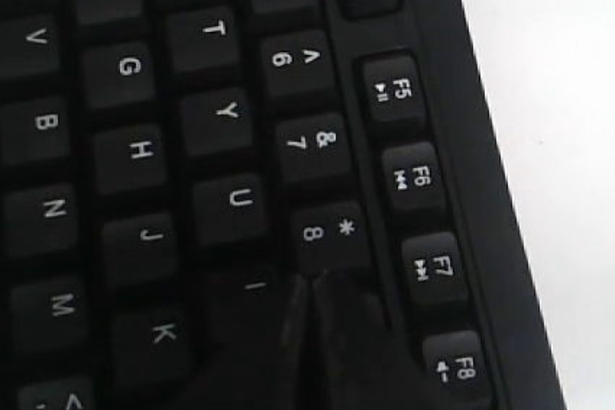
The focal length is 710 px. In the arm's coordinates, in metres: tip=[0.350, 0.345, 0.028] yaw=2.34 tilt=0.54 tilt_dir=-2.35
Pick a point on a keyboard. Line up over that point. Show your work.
Keyboard: at (187, 86)
Going straight down, the gripper lands at: (306, 354)
Offset right in the picture ≈ -0.026 m
Offset up in the picture ≈ 0.055 m
Picture right, in the arm's axes = (cos(yaw), sin(yaw)) = (cos(2.34), sin(2.34)) = (-0.696, 0.718)
Picture up, in the arm's axes = (-sin(yaw), cos(yaw)) = (-0.718, -0.696)
Move = offset right × picture right + offset up × picture up = -0.026 × (-0.696, 0.718) + 0.055 × (-0.718, -0.696) = (-0.021, -0.057) m
New position = tip + move = (0.350, 0.345) + (-0.021, -0.057) = (0.329, 0.288) m
Distance to move = √((-0.021)² + (-0.057)²) = 0.061 m
Lined up already (within 0.02 m)? 0.061 ≥ 0.02, so no
